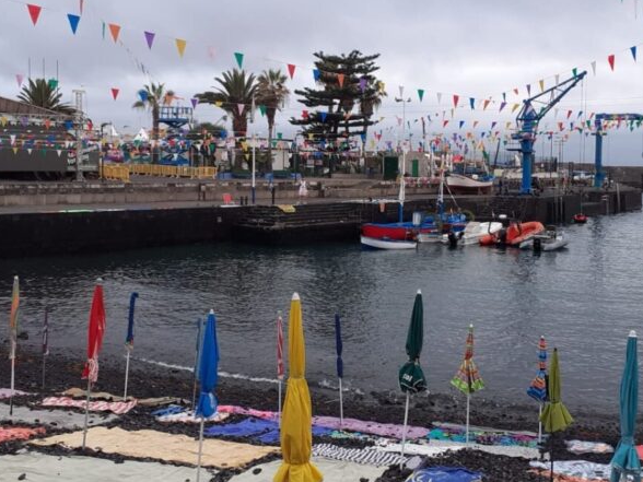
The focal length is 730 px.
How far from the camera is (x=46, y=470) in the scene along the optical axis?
385 inches

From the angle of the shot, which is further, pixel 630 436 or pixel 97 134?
pixel 97 134

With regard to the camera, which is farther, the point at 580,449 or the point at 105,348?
the point at 105,348

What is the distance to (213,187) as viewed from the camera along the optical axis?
56.9 metres

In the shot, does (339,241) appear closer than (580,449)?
No

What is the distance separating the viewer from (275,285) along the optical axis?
35.5 metres

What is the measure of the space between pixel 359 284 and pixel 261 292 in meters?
5.25

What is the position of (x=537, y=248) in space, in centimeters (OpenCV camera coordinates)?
(1504, 53, 5029)

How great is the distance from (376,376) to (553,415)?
10115 mm

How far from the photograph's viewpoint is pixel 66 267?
3949cm

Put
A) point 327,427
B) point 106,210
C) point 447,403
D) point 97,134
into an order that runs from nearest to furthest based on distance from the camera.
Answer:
1. point 327,427
2. point 447,403
3. point 106,210
4. point 97,134

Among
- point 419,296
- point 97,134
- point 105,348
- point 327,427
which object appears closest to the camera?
point 419,296

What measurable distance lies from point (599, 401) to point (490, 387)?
2.80m

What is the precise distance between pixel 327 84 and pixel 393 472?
232 feet

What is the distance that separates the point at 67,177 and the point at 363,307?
37.2 m

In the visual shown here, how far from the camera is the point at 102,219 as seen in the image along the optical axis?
148ft

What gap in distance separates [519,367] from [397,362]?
361 centimetres

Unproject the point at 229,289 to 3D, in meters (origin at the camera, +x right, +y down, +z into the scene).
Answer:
(-4.24, 2.22, 34.26)

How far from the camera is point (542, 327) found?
1058 inches

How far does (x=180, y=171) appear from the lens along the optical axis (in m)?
71.2

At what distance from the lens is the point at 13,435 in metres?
11.8

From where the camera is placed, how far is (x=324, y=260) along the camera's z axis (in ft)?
148

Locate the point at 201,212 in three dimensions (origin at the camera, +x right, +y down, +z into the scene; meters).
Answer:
(-8.18, -1.97, 50.83)
